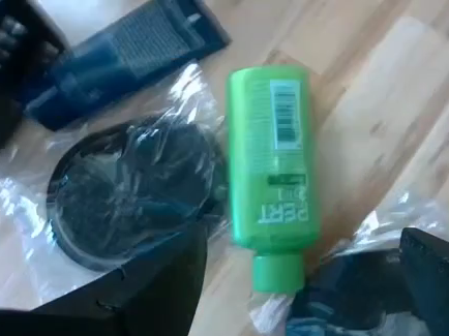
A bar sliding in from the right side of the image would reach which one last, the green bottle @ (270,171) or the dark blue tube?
the dark blue tube
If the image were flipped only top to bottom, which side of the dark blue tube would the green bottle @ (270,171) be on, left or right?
right
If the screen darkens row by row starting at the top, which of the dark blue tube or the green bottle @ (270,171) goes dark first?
the dark blue tube
